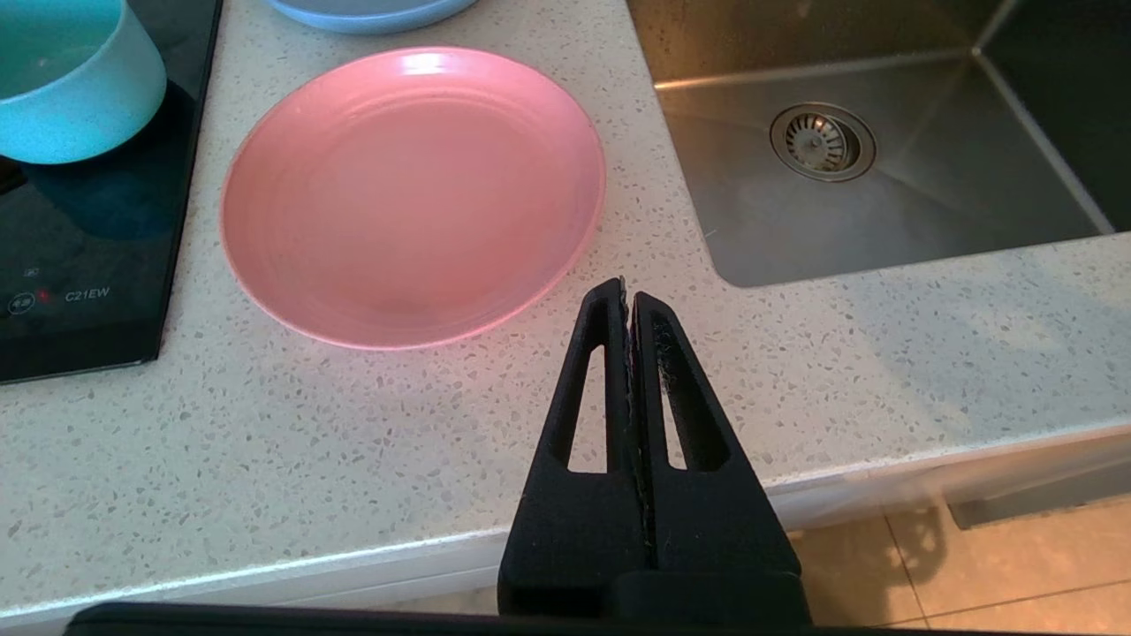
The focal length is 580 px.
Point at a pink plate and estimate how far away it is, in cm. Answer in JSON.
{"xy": [412, 189], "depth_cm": 32.9}
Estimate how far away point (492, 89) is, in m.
0.34
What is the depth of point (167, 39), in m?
0.39
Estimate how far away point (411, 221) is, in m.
0.32
